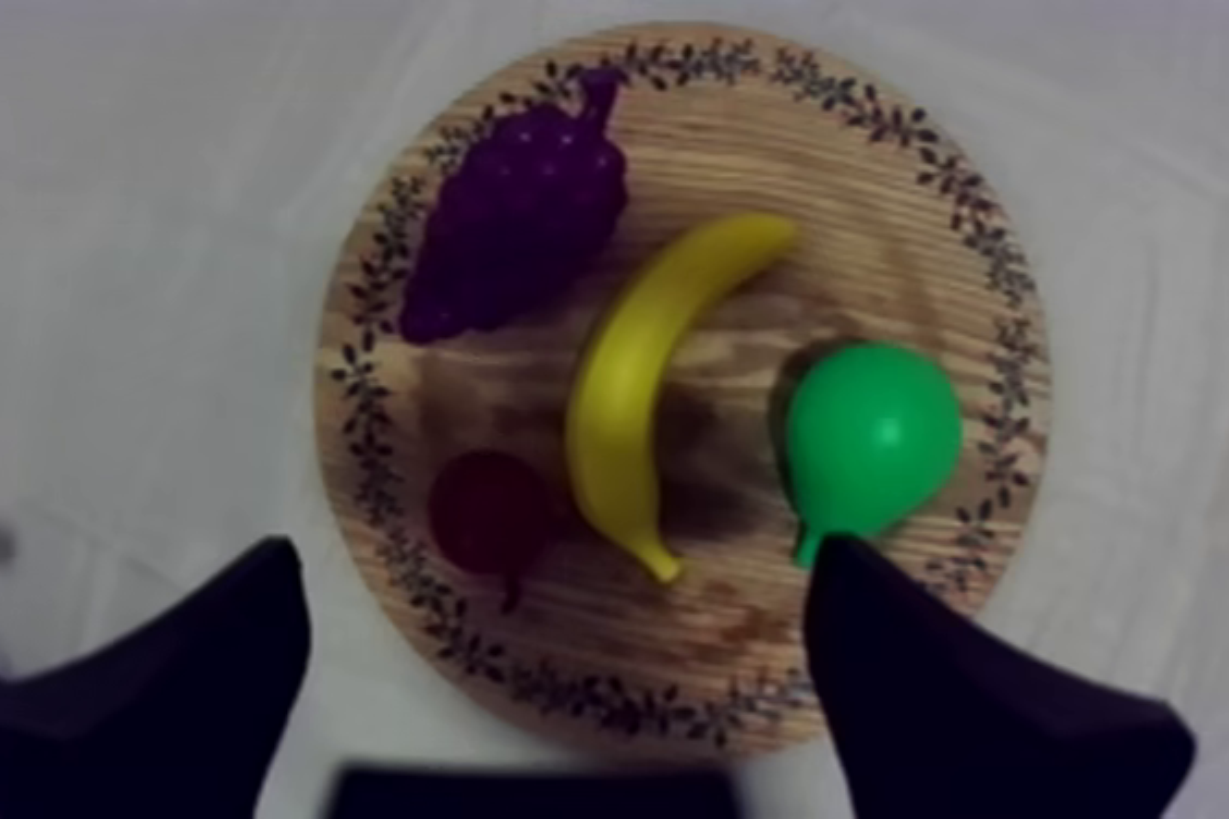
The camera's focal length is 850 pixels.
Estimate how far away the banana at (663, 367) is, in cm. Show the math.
Physical size ≈ 12.7 cm
Endpoints: (605, 537), (715, 220)
Size in pixels = sqrt((715 - 605)^2 + (537 - 220)^2) = 336 px
Distance = focal length * physical size / size in pixels = 850 * 12.7 / 336 = 32.1 cm
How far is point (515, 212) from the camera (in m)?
0.302
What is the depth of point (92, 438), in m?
0.368
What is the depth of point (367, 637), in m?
0.351
